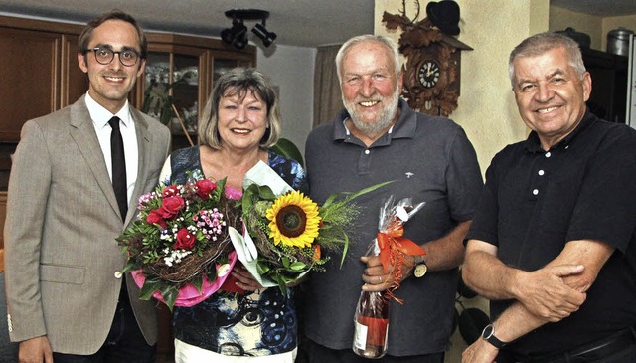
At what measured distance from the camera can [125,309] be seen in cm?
270

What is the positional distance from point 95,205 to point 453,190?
3.96 feet

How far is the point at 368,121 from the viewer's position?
2.68 meters

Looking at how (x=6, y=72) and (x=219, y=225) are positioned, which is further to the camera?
(x=6, y=72)

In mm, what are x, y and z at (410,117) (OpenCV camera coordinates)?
(327, -224, 2717)

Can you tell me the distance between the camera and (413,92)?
4.74 meters

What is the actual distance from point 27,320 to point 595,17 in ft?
19.5

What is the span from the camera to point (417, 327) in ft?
8.57

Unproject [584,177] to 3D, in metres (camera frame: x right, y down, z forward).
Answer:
(0.72, -0.01, 2.09)

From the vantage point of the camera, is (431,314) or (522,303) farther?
(431,314)

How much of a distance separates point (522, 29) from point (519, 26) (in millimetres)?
25

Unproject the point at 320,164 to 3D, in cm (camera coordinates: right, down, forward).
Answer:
(1, -6, 276)

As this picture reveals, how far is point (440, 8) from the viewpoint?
4.50 metres

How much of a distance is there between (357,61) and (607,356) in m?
1.27

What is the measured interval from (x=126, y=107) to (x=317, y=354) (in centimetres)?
112

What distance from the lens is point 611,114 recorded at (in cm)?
661

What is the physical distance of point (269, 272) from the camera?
233cm

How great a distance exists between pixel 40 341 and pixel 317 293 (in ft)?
3.08

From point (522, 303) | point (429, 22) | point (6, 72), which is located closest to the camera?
point (522, 303)

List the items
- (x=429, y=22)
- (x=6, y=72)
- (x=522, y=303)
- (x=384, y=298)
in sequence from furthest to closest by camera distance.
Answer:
(x=6, y=72)
(x=429, y=22)
(x=384, y=298)
(x=522, y=303)

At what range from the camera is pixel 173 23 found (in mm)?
7418

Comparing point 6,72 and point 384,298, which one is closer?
point 384,298

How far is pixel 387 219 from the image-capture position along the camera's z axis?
2480mm
